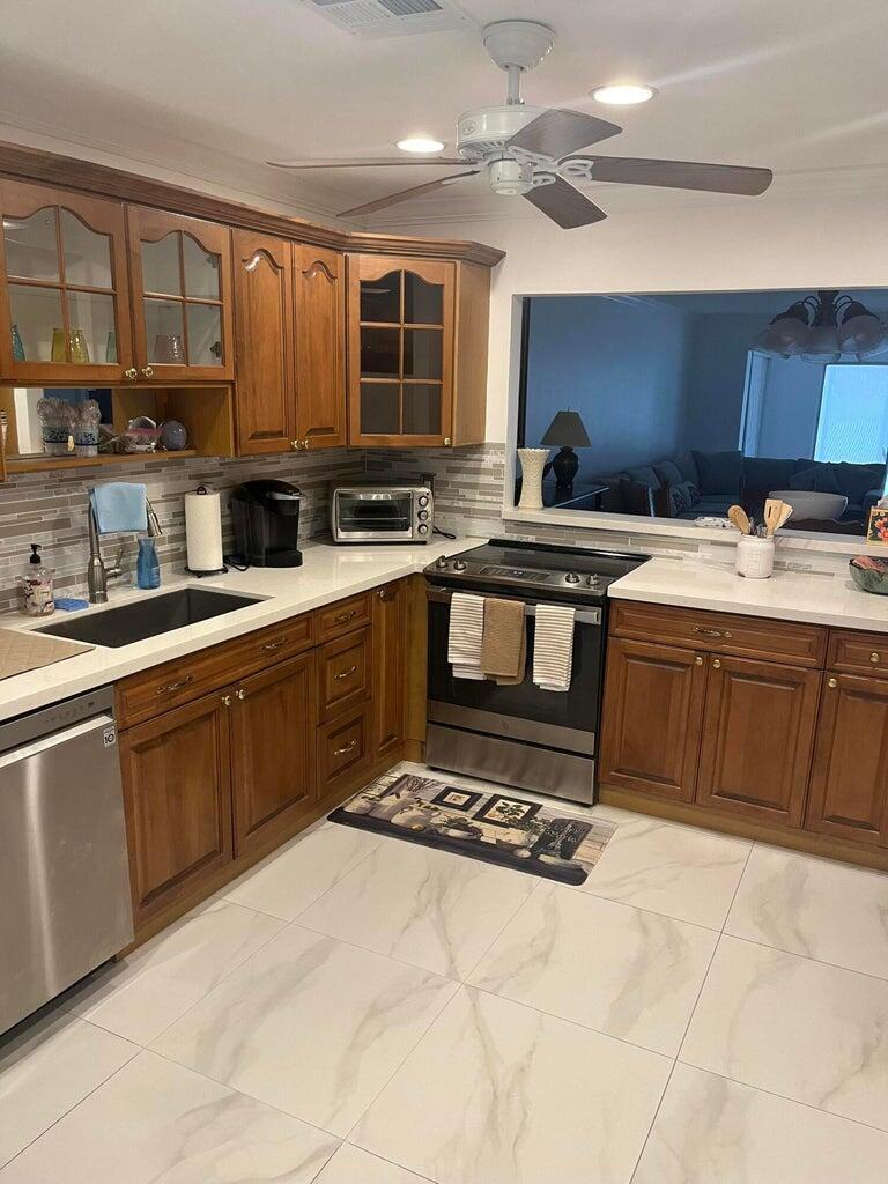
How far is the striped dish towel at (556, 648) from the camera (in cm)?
335.1
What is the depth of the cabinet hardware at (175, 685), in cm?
254.1
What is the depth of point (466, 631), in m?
3.479
